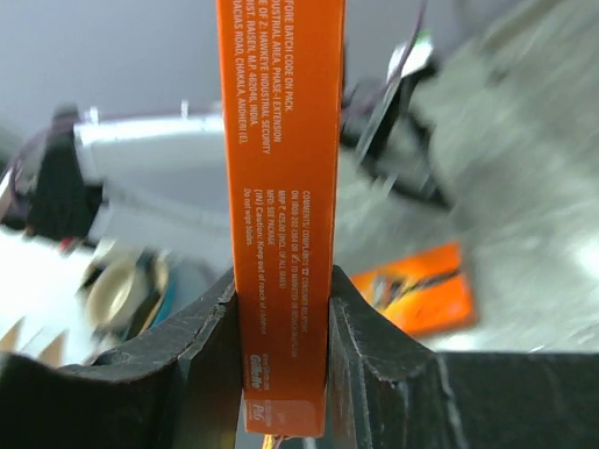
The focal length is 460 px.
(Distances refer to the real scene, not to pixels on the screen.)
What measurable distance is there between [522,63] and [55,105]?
75.1cm

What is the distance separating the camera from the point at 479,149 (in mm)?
639

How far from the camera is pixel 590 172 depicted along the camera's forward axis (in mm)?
519

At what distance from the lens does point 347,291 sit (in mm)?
115

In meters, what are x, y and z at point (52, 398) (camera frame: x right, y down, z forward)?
(-0.021, 0.015, 0.039)

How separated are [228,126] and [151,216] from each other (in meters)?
0.493

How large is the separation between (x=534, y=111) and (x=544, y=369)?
2.199 ft

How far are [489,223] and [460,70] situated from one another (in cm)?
30.6

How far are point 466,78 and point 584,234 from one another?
0.340 m

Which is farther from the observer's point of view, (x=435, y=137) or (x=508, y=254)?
(x=435, y=137)

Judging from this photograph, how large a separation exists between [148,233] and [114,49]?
1.108 feet

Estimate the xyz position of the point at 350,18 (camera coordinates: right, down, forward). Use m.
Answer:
(0.084, -0.337, 0.735)

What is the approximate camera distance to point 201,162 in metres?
0.532

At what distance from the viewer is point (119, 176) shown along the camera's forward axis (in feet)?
1.679

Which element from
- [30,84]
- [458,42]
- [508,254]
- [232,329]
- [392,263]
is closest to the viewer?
[232,329]

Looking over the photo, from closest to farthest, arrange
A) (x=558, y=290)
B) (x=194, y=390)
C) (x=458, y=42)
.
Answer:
(x=194, y=390) < (x=558, y=290) < (x=458, y=42)

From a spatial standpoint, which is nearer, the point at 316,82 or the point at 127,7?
the point at 316,82

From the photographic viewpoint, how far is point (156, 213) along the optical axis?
1.853 ft

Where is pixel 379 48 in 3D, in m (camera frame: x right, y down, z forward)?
(0.139, -0.304, 0.779)

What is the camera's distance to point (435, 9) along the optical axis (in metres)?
0.745

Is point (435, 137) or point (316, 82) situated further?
point (435, 137)

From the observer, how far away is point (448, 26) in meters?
0.768

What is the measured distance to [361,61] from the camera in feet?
2.593
